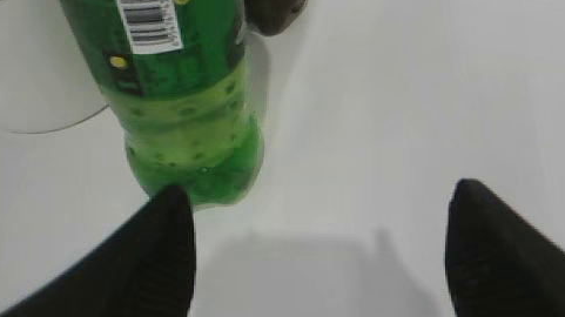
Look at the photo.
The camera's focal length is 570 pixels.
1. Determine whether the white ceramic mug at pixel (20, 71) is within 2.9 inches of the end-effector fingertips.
no
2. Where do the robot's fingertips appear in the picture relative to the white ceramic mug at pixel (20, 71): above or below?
below
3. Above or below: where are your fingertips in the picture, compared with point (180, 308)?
above
